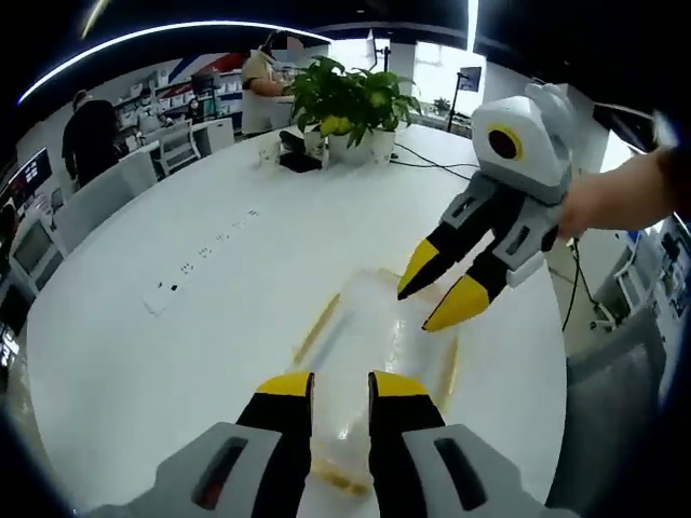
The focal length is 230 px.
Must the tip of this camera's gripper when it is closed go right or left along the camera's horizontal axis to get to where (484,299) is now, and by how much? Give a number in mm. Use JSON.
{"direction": "right", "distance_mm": 92}

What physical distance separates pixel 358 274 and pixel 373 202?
205mm

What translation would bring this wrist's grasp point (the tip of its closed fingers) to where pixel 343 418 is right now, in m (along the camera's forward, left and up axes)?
(0.052, -0.005, -0.087)

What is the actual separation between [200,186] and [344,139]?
42.8 centimetres

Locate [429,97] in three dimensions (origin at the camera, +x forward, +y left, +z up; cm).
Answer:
(361.0, -188.4, 364.5)

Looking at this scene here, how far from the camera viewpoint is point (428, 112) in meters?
3.216

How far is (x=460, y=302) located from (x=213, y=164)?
846 millimetres

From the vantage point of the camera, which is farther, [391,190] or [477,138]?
[391,190]

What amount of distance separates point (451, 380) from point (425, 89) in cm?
549.5

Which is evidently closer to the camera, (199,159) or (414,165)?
(414,165)

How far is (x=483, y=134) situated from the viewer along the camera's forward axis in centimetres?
11.4

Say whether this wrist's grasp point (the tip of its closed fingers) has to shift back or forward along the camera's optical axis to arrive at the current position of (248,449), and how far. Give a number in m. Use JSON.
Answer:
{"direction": "back", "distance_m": 0.078}

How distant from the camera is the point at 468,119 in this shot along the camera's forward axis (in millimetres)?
2485

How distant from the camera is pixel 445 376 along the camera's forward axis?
0.204m

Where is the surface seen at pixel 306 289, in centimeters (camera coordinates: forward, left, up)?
(28.4, 4.4, -2.7)

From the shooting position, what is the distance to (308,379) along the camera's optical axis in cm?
10.1

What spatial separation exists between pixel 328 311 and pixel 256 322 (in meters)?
0.085

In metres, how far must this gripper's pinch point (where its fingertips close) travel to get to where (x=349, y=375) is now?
0.100

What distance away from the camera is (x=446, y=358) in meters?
0.218

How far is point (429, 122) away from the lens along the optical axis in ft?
9.318

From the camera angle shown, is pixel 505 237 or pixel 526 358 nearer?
pixel 505 237

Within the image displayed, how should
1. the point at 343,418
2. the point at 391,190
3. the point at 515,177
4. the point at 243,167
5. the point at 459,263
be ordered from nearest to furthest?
the point at 515,177 < the point at 343,418 < the point at 459,263 < the point at 391,190 < the point at 243,167

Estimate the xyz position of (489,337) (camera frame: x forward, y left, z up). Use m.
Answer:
(0.234, -0.187, -0.087)

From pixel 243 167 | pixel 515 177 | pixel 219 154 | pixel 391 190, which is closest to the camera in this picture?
pixel 515 177

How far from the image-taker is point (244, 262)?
12.35 inches

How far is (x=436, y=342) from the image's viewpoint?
23.3 centimetres
